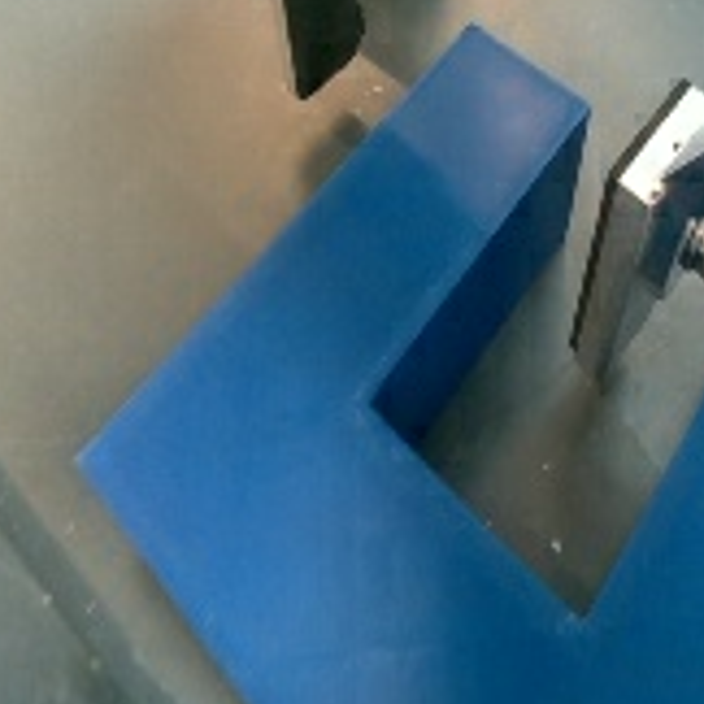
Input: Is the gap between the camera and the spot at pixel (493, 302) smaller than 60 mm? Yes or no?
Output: No
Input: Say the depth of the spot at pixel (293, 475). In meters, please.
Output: 0.104 m
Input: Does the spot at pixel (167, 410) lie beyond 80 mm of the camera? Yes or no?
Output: Yes
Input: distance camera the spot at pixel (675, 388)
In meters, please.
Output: 0.134 m
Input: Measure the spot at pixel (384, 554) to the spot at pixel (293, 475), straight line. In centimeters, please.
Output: 1.7 cm
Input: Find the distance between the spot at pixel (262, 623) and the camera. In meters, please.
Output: 0.098 m
